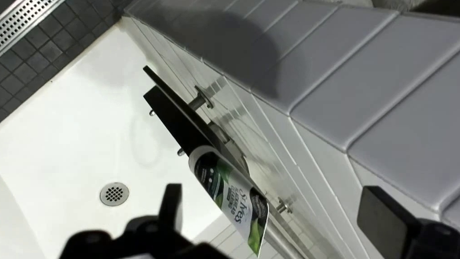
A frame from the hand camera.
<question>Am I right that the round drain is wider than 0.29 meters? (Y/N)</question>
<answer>N.</answer>
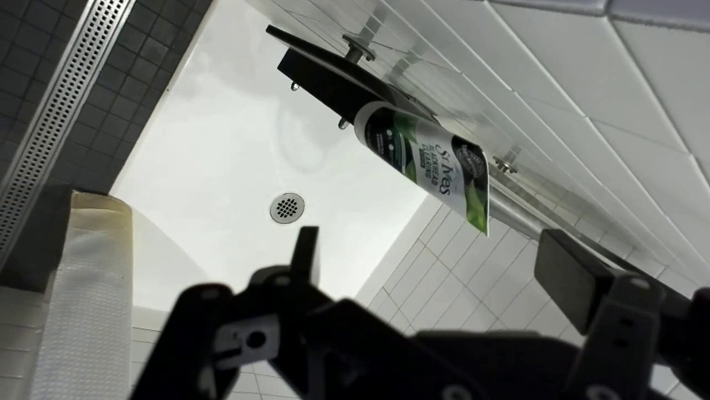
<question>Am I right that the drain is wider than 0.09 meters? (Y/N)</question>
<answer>Y.</answer>
